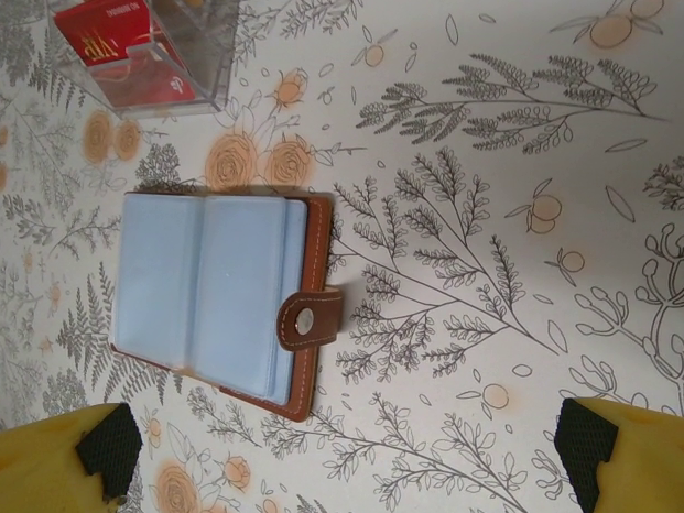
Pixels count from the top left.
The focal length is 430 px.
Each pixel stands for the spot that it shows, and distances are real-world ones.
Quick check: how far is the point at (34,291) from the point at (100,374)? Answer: roughly 12.3 cm
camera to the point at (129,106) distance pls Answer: roughly 26.5 cm
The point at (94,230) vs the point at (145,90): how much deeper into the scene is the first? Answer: roughly 7.2 cm
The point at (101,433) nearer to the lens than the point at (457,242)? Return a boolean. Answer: true
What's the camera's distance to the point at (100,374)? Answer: roughly 30.0 cm
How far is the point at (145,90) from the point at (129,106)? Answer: roughly 3.3 cm
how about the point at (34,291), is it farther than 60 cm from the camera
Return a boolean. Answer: false
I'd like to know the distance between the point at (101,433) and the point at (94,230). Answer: roughly 27.3 cm
